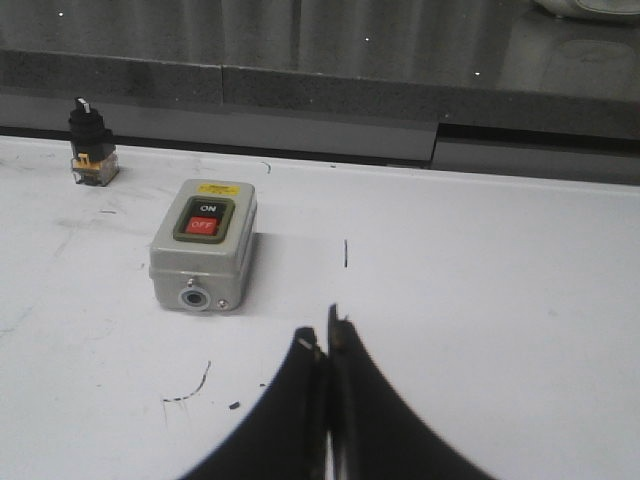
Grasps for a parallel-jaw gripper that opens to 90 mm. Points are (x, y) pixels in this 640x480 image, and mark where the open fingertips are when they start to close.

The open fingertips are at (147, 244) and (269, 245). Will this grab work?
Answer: Yes

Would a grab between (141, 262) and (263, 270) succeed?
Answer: Yes

